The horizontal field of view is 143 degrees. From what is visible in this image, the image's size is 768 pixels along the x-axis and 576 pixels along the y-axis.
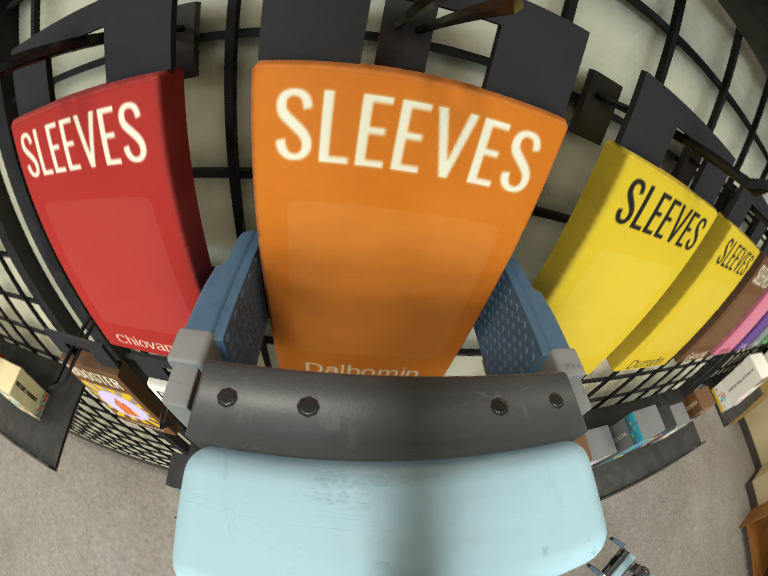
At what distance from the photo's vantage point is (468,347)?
32.3cm

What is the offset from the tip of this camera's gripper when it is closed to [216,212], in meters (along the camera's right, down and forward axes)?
(-0.119, -0.049, 0.063)

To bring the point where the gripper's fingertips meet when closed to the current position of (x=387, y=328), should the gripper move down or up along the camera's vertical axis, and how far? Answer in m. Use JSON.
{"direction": "down", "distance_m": 0.022}

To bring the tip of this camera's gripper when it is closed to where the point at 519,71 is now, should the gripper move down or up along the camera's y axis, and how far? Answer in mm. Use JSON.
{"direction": "up", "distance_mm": 54}

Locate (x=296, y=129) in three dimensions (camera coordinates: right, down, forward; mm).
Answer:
(-22, -41, 70)

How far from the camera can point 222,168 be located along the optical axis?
16.1cm

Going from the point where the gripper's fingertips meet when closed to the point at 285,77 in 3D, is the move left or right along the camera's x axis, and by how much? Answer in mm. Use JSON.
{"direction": "left", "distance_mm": 22}

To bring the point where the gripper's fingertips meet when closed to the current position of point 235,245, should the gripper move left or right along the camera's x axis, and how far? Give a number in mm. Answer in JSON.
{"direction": "left", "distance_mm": 53}

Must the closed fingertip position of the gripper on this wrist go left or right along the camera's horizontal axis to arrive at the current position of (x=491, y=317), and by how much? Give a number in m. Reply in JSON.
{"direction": "right", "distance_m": 0.047}

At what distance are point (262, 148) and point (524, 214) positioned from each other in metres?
0.08

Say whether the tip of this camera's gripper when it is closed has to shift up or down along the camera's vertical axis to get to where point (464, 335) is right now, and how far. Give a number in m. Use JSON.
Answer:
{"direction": "down", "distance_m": 0.026}

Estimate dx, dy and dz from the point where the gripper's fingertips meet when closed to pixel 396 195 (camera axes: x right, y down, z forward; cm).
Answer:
(0.5, -2.1, -4.6)

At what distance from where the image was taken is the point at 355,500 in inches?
1.81

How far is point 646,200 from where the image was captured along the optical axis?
0.276 ft

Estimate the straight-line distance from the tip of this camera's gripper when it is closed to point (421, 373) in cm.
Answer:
5.8

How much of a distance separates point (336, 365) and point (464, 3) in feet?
0.49

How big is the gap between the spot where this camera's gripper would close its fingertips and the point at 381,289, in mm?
21

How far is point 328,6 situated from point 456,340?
133 mm

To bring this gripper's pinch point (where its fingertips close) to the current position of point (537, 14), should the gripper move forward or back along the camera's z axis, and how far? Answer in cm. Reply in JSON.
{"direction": "back", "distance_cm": 8.0}

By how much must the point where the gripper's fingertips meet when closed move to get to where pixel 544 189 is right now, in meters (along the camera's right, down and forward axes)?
(0.117, -0.066, 0.061)
